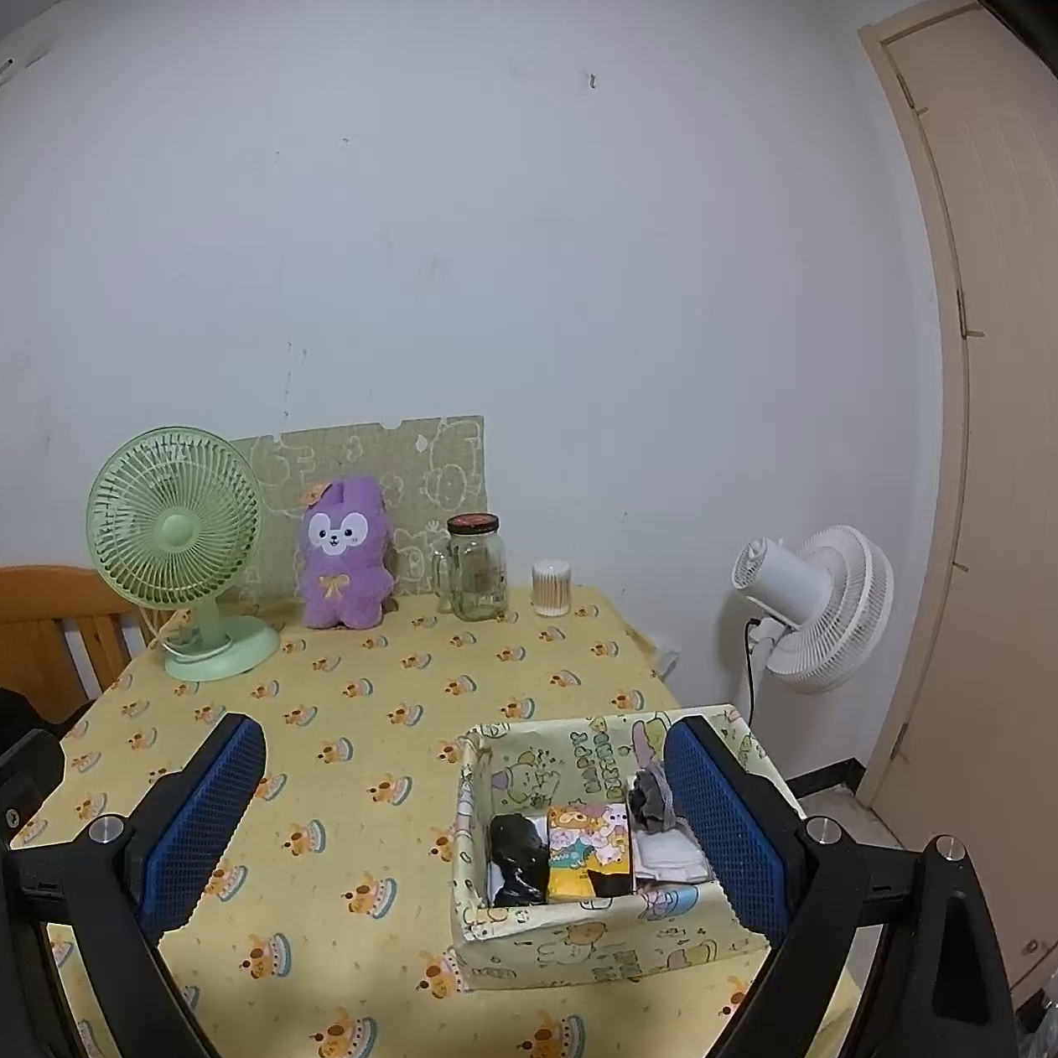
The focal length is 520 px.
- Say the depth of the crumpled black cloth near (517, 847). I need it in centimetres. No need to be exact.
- 29 centimetres
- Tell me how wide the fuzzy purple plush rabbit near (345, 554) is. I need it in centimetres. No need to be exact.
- 13 centimetres
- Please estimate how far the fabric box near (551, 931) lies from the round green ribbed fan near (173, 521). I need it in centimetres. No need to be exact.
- 52 centimetres
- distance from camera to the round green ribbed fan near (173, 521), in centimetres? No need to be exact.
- 50 centimetres
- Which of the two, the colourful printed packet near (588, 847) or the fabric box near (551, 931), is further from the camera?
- the colourful printed packet
